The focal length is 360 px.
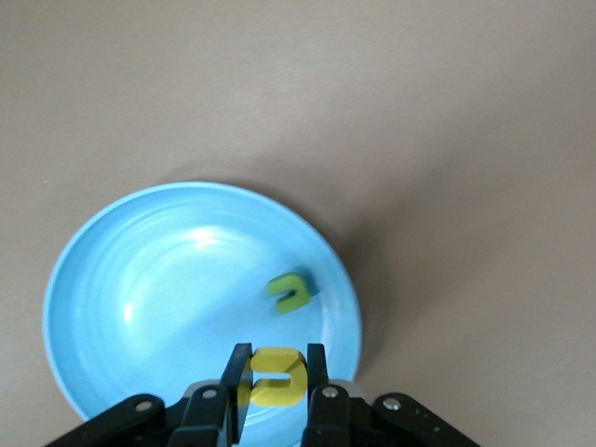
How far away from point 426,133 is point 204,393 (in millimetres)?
191

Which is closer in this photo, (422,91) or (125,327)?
(422,91)

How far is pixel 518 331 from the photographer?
0.25 metres

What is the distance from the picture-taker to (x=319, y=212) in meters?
0.23

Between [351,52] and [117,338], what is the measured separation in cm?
24.0

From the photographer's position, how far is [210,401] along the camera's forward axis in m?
0.11

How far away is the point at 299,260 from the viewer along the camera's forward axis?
9.18 inches

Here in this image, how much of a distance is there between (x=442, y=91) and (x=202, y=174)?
158mm

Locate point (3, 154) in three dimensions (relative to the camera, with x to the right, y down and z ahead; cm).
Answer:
(-18.7, -4.6, 22.4)

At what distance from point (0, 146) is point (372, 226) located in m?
0.24

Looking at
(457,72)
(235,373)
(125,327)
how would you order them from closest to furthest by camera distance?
(235,373) < (457,72) < (125,327)

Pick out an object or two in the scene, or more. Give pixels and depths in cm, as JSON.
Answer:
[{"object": "blue plate", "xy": [122, 307], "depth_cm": 24.1}]

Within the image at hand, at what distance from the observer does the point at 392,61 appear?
21.7cm

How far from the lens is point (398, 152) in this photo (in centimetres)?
22.7

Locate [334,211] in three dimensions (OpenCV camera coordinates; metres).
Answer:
(0.022, -0.010, 0.234)

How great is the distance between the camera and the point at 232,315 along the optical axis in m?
0.24

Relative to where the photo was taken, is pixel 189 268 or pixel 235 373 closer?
pixel 235 373

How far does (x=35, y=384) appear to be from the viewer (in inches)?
10.04
